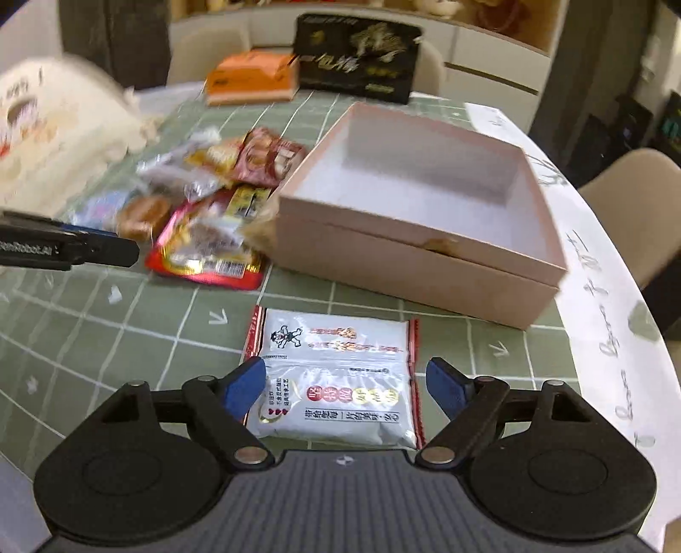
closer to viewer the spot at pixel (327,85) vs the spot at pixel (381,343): the spot at pixel (381,343)
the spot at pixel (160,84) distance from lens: 43.5 in
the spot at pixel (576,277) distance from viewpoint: 10.0 in
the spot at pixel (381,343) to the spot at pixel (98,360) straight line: 7.7 in
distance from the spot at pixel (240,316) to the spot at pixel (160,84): 61.8 in
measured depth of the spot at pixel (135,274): 8.6 in
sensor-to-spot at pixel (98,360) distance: 6.6 in
